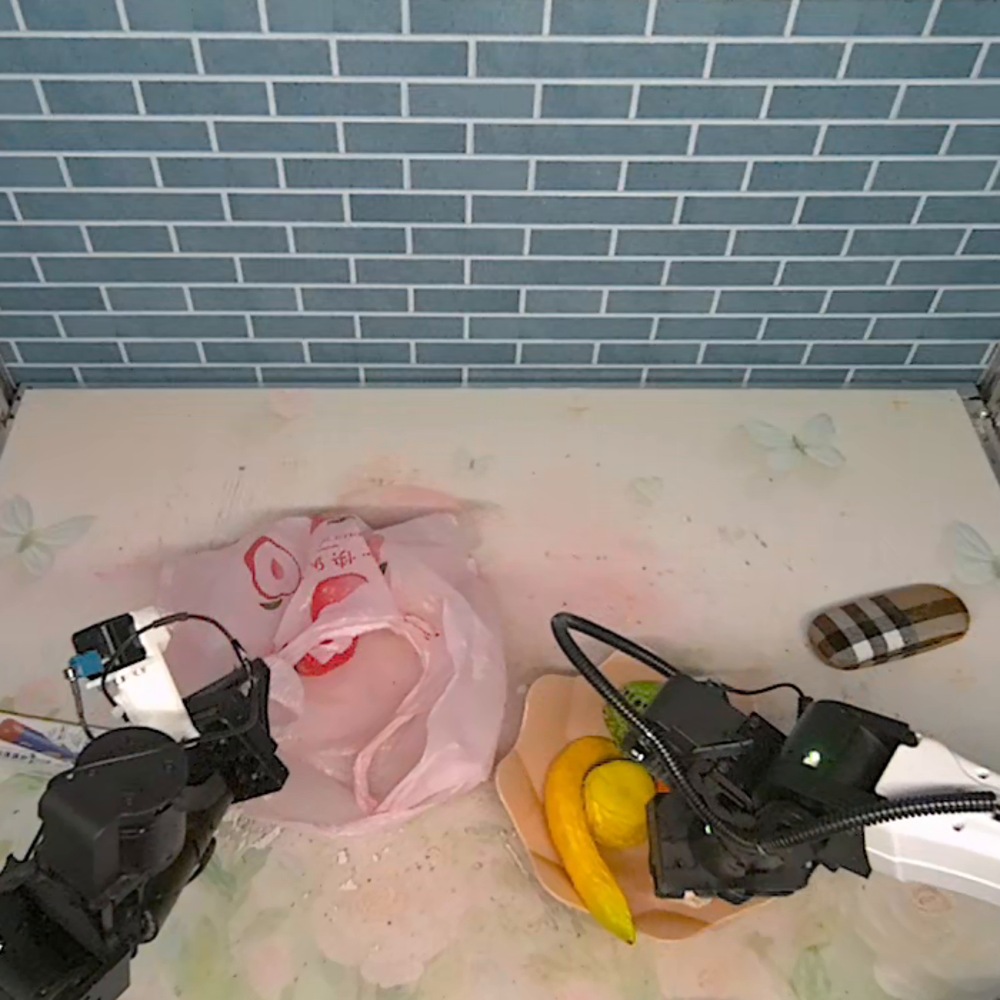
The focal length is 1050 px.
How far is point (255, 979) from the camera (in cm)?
82.5
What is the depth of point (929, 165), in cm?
104.5
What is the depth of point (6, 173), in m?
1.04
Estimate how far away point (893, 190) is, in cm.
106.8
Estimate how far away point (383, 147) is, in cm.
102.8
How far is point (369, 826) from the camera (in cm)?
82.7
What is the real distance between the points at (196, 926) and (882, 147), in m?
0.95
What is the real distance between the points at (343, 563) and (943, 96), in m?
0.71
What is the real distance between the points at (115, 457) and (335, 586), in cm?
42.0
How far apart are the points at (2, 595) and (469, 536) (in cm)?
47.8
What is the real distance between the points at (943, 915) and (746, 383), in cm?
63.4
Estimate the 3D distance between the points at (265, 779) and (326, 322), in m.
0.66
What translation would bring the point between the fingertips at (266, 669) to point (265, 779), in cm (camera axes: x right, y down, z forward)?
1.6, 5.2, -9.4
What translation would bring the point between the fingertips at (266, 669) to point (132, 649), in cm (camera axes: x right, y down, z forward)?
-6.3, -3.1, -10.5
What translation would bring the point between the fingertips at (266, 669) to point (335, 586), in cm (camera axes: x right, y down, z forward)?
3.1, -4.4, 14.9
